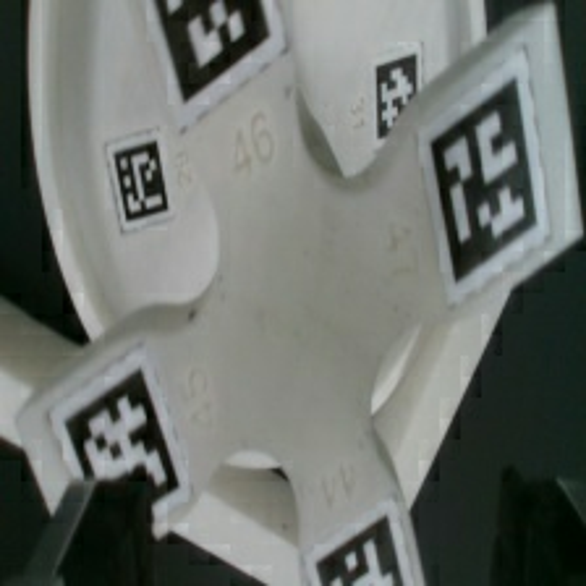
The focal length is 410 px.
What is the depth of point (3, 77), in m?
0.180
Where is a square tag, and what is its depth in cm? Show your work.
Position in the image: (480, 160)
Opposite edges: (426, 188), (540, 169)
Size in pixels = √((540 − 426)² + (188 − 169)²) = 116 px
Real size ≈ 2.6 cm
Distance from the camera = focal length × real size / size in pixels = 410 × 2.6 / 116 = 9.2 cm
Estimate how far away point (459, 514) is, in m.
0.279
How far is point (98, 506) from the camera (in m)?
0.071
